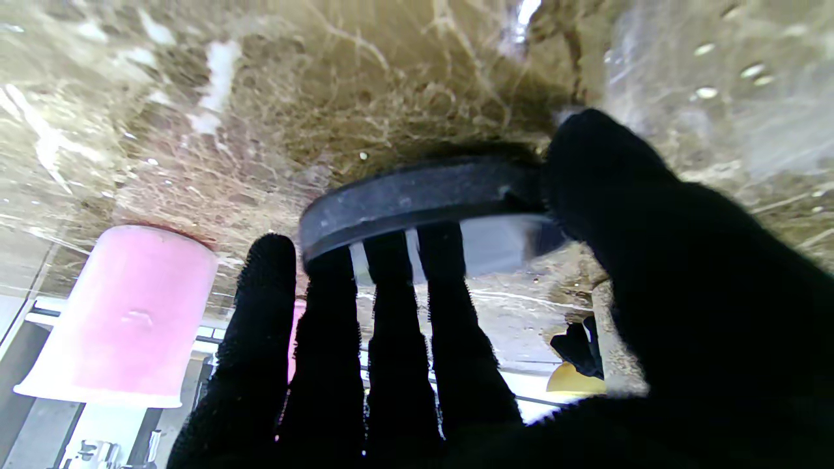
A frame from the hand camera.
Q: If this image had been mistakenly mirrored left-to-right, on which side of the pink cup would the black round lid appear, left or right?
A: left
Q: Pulling a string tight with the pink cup as the anchor and the black round lid as the far end, which way does it stretch in the image, left or right?
A: right
Q: Would a student be correct in claiming the camera is closer to the pink cup than to the black round lid?
A: no
Q: Suppose someone stood far beyond both objects, looking straight back toward the camera. Which would be farther from them, the black round lid or the pink cup?
A: the black round lid
